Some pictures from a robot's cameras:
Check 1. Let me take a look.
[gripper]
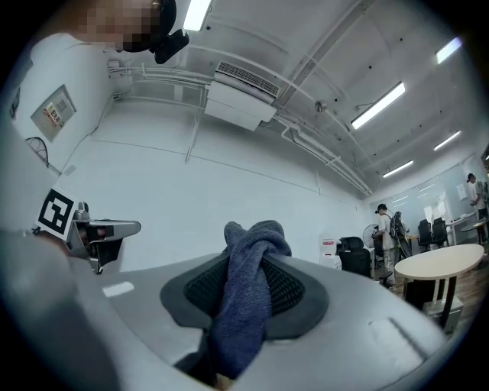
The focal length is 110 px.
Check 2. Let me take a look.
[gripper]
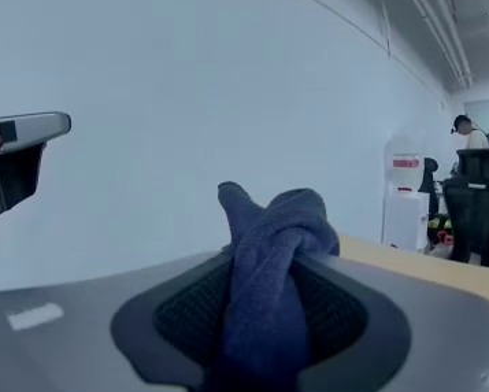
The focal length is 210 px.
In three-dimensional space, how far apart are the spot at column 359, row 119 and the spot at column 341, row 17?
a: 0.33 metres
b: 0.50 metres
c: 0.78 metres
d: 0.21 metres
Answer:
c
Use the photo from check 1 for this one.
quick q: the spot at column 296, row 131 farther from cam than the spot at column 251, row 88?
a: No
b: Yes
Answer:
b
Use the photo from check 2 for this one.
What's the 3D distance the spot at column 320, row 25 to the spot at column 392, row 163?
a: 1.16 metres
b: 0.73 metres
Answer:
a
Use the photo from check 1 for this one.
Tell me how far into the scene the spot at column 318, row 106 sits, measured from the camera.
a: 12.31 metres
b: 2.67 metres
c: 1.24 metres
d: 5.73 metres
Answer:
c
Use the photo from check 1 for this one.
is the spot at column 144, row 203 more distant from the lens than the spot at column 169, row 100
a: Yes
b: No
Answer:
b
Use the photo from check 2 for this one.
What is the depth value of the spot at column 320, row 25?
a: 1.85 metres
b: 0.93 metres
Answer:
b
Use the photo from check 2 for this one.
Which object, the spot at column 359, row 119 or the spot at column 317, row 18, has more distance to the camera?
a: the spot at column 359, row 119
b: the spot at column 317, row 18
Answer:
a
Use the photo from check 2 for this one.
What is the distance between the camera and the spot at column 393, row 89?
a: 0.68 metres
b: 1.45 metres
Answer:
b
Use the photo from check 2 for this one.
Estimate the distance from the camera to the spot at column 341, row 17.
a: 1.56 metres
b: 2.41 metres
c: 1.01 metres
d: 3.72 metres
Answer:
c
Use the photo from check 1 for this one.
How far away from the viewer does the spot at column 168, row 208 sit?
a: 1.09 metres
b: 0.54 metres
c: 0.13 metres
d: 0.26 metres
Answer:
a
